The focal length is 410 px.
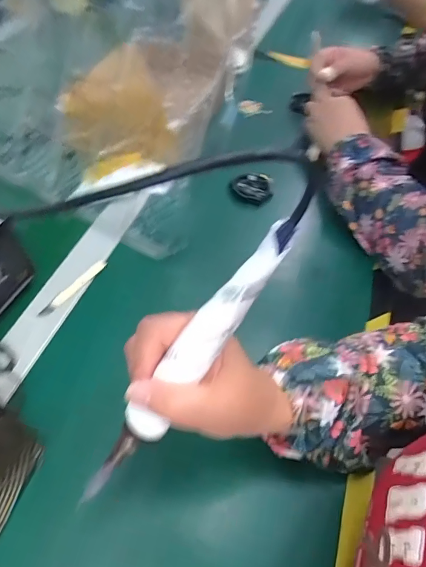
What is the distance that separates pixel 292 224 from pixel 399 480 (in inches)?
6.53

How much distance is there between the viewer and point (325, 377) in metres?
0.286

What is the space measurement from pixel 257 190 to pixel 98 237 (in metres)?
0.214

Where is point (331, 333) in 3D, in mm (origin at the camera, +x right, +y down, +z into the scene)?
(149, 63, 517)

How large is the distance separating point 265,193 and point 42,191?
28.0 centimetres

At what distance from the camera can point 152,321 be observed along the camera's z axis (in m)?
0.240

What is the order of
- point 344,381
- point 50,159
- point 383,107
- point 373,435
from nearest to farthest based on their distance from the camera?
1. point 344,381
2. point 373,435
3. point 50,159
4. point 383,107

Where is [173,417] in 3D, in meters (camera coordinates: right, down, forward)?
(-0.021, 0.073, 0.223)

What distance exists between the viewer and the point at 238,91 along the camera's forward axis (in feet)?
2.569

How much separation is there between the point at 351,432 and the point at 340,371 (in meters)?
0.048

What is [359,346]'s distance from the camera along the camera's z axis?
0.332 m

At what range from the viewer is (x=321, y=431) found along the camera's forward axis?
0.935 feet

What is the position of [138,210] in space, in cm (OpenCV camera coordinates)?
(-8.2, -8.1, 45.6)

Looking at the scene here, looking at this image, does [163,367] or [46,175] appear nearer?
[163,367]

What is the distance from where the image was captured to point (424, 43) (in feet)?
2.613

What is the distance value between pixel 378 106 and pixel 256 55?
0.273 m

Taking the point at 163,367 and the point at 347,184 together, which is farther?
the point at 347,184

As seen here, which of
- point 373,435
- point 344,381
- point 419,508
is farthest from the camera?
point 373,435

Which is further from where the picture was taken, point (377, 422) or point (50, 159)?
point (50, 159)

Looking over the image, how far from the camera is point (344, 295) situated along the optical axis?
1.621 feet

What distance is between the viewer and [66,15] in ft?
1.637

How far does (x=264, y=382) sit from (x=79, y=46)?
1.635ft

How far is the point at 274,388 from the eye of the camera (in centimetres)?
28.3
